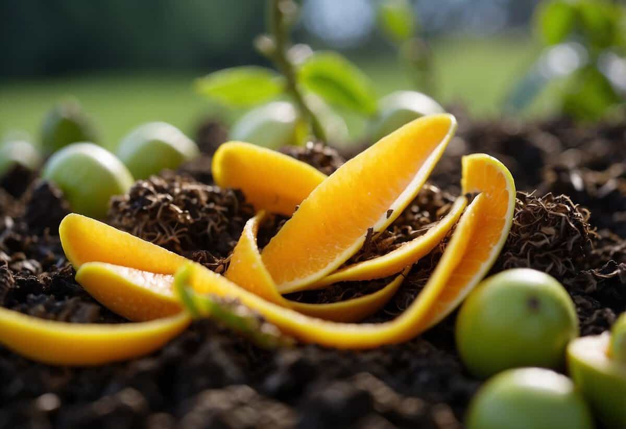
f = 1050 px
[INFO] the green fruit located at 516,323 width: 1.5 in
